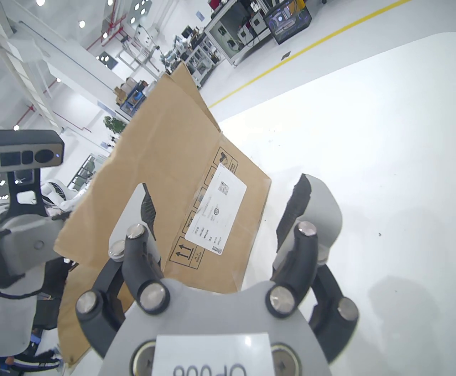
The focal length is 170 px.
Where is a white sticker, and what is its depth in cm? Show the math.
Pixel: (209, 230)
Edge pixels: (202, 246), (235, 176)
Size in pixels = √((235 − 202)² + (246 − 176)²) = 77 px
True size ≈ 12.8 cm
Depth = focal length × true size ÷ size in pixels = 170 × 12.8 ÷ 77 = 28.3 cm
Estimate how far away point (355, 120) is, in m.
0.29
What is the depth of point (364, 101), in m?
0.30
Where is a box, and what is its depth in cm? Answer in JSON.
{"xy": [173, 145], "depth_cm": 23.5}
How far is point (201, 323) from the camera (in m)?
0.06
